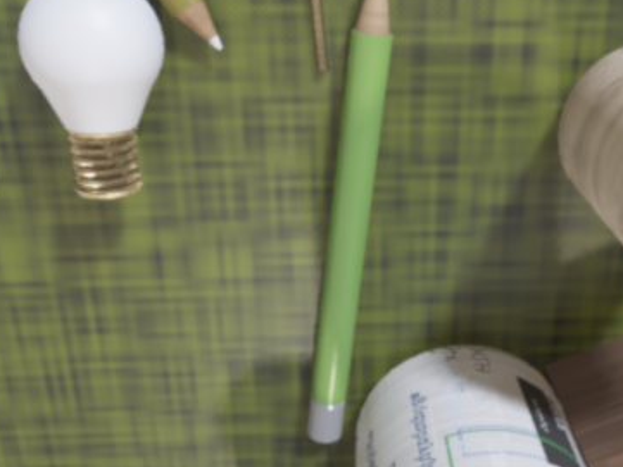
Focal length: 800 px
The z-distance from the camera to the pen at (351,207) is 21.7 cm.
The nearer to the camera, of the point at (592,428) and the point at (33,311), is the point at (592,428).
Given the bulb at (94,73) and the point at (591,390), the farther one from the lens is the point at (591,390).
